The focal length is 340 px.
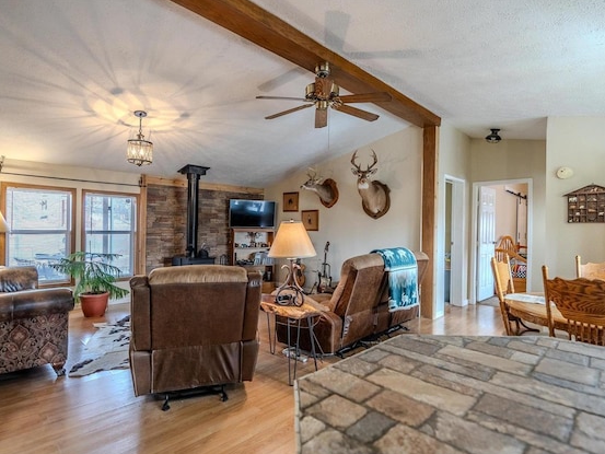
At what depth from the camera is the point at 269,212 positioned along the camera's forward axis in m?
7.26

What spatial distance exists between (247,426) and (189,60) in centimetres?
300

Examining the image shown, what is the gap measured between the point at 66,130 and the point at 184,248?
2.82m

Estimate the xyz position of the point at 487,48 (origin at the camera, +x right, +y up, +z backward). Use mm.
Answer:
(1483, 1433, -2766)

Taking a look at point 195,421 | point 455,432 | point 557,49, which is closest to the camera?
point 455,432

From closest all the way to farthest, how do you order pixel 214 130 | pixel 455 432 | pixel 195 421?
1. pixel 455 432
2. pixel 195 421
3. pixel 214 130

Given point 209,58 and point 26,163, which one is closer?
point 209,58

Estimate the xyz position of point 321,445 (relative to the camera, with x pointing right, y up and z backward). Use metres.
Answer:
(0.03, -0.42, -0.65)

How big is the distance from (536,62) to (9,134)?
5.61 m

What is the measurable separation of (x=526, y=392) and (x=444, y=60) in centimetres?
299

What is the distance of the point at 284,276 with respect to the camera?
7221 millimetres

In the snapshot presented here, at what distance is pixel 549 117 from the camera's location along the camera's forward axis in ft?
13.7

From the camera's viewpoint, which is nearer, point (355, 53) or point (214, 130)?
point (355, 53)

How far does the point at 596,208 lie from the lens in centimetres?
387

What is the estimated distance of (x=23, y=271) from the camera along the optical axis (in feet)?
13.5

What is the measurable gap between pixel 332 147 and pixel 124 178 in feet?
11.7

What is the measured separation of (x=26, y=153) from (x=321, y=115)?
421 cm

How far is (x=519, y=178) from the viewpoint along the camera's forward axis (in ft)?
18.2

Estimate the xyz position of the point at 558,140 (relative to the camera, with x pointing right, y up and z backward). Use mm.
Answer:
(3065, 1036, -4134)

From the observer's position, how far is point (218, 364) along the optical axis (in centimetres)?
255

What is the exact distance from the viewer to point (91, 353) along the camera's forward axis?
3425 mm

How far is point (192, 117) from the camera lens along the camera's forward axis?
13.8 feet

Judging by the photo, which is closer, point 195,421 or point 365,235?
point 195,421
